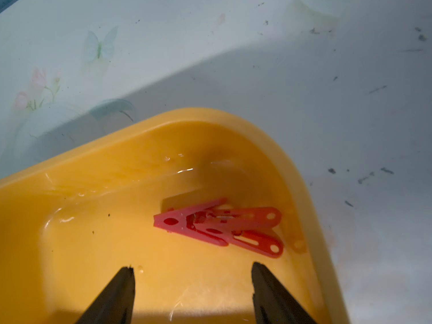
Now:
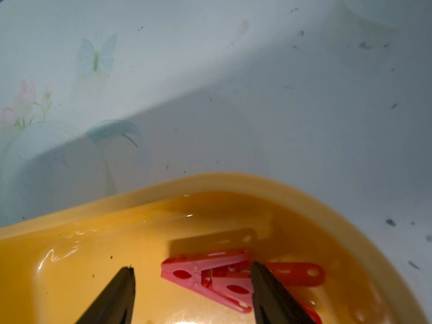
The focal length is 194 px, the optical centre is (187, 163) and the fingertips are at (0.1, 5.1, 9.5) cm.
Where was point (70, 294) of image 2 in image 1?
[72, 249]
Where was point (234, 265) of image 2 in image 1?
[211, 210]
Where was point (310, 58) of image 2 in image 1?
[273, 42]
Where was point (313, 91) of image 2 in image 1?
[274, 69]
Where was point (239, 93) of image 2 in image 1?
[216, 72]
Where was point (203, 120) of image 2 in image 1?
[187, 95]
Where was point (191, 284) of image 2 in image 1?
[178, 228]
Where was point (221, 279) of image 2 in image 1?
[201, 224]
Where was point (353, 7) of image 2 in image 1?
[307, 2]
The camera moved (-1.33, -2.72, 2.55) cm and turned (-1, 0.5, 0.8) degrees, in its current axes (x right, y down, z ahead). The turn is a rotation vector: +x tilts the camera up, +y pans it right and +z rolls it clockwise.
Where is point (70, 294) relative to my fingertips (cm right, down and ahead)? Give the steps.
Match in image 1: (72, 249)
Lens distortion: small
Corrected for the turn = (72, 249) rotated by (1, -0.5, -0.8) degrees = (72, 247)
Disparity in y = 247 - 294 = -47 px
Pixels from centre = 247 - 163 = 84 px
Depth = (focal length × move down - pixels from centre × move ahead) / disparity = (194 × (-2.72) - 84 × 2.55) / (-47) = (-527.68 - 214.2) / (-47) = -741.88 / (-47) = 15.8 cm
Right of the camera ≈ -9.7 cm
Down from the camera ≈ 10.0 cm
Offset = (right, down, depth) - fingertips = (-9.7, 10.0, 15.8) - (0.1, 5.1, 9.5) = (-9.8, 4.9, 6.3) cm
If I closed now, would that point be between the fingertips? no
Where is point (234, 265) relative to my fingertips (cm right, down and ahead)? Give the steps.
Match in image 1: (211, 210)
Lens distortion: small
Corrected for the turn = (211, 210) rotated by (1, -0.5, -0.8) degrees = (210, 206)
Disparity in y = 206 - 265 = -59 px
Pixels from centre = 206 - 163 = 43 px
Depth = (focal length × move down - pixels from centre × move ahead) / disparity = (194 × (-2.72) - 43 × 2.55) / (-59) = (-527.68 - 109.65) / (-59) = -637.33 / (-59) = 10.8 cm
Right of the camera ≈ 2.6 cm
Down from the camera ≈ 5.3 cm
Offset = (right, down, depth) - fingertips = (2.6, 5.3, 10.8) - (0.1, 5.1, 9.5) = (2.5, 0.2, 1.3) cm
If I closed now, would that point be between the fingertips? maybe
